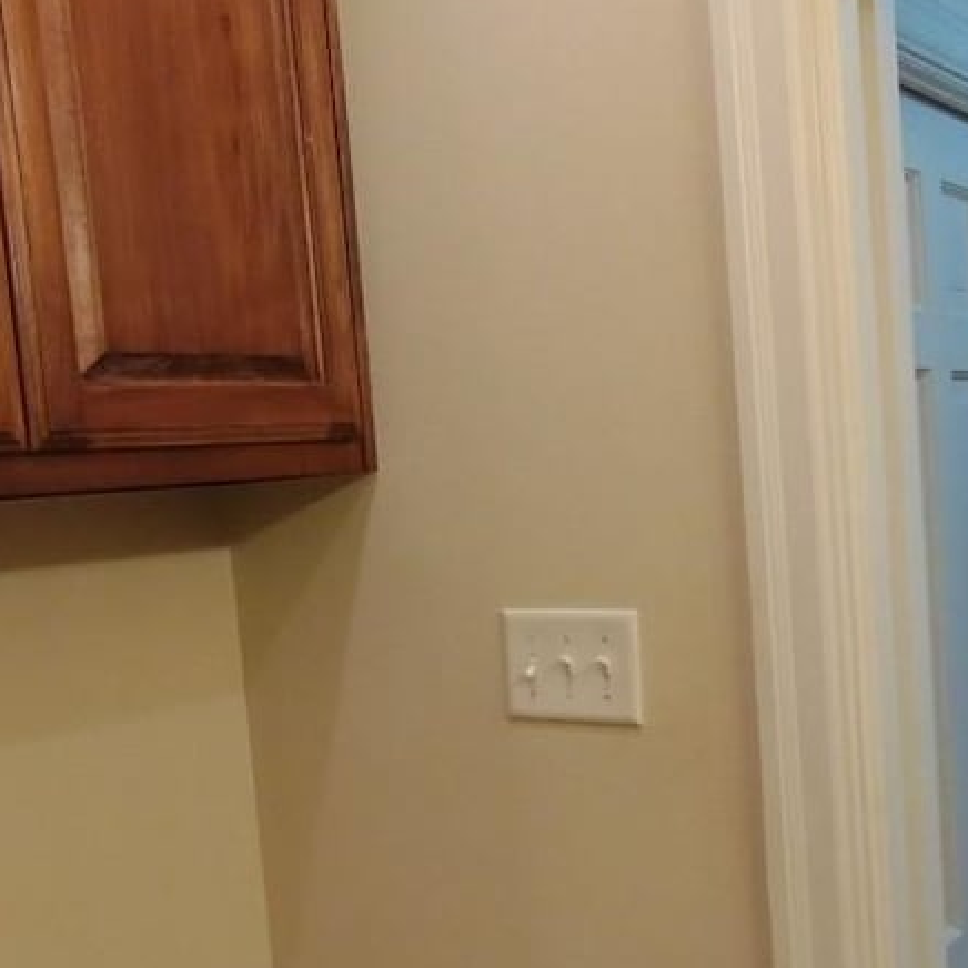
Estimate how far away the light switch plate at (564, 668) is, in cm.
145.8
